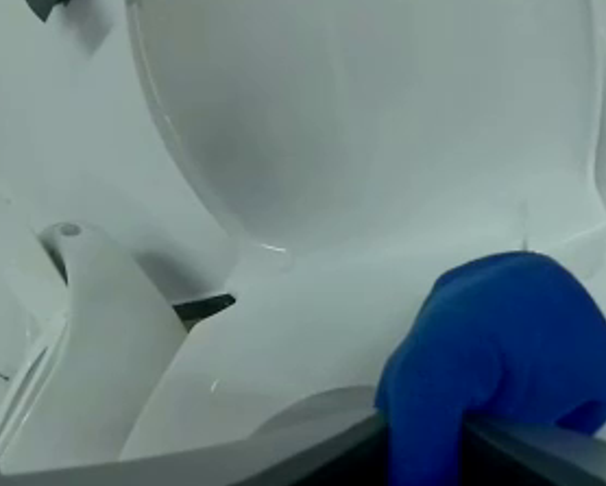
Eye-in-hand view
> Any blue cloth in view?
Yes
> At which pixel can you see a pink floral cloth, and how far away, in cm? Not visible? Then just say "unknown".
unknown
